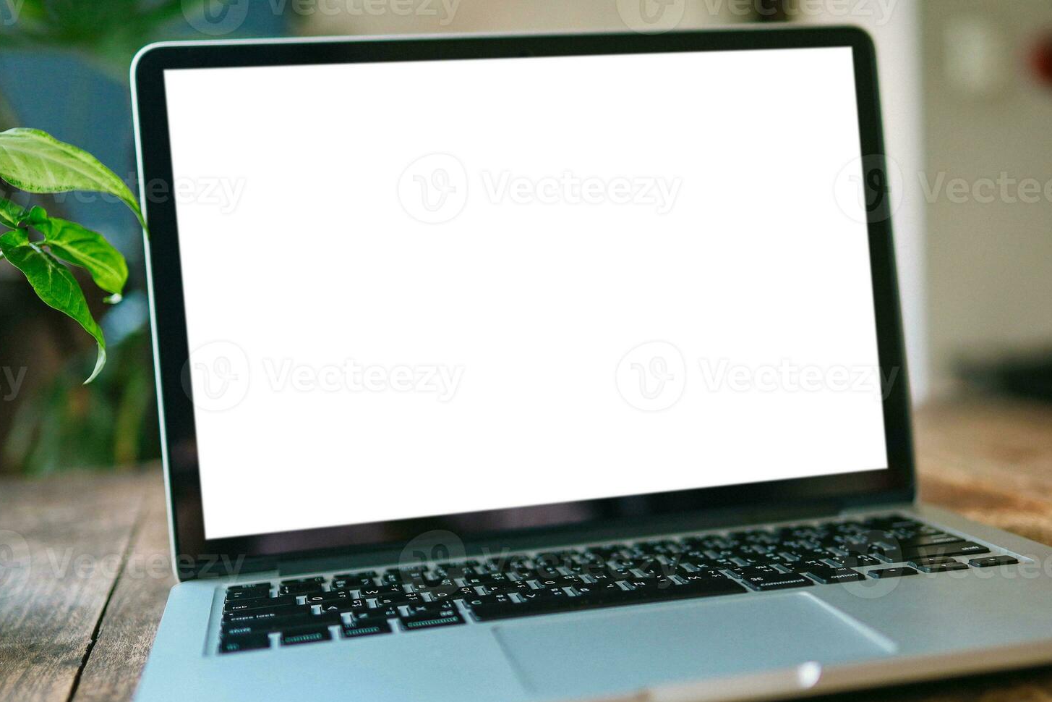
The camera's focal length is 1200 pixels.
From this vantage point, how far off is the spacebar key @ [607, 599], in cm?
38.2 centimeters.

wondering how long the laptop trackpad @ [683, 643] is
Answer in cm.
11.0 centimeters.

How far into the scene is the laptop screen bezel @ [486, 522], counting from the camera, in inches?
17.4 inches.

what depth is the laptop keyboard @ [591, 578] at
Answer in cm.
40.6 centimeters.

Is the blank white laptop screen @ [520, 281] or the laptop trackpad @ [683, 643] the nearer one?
The laptop trackpad.

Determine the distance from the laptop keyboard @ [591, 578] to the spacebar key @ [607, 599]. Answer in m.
0.024 meters.

